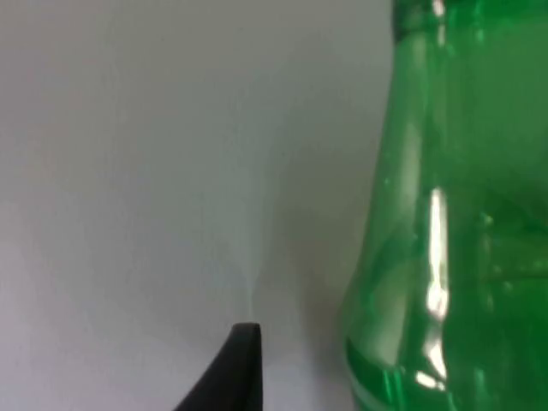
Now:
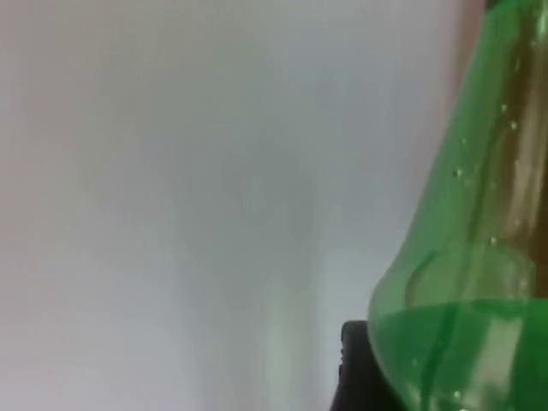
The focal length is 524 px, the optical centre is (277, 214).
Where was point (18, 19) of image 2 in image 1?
out of view
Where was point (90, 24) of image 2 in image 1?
out of view
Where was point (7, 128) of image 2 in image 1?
out of view
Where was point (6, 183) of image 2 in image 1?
out of view
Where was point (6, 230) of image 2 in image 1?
out of view
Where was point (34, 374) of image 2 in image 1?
out of view
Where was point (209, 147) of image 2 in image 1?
out of view
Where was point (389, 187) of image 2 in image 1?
out of view
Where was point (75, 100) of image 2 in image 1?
out of view
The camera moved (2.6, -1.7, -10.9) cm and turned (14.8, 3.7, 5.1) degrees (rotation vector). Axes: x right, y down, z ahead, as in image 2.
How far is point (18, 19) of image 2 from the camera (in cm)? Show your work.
In image 1: out of view, so can't triangulate
Depth ≈ 20.7 cm
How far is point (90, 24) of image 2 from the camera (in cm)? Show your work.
In image 1: out of view, so can't triangulate
Depth ≈ 21.2 cm
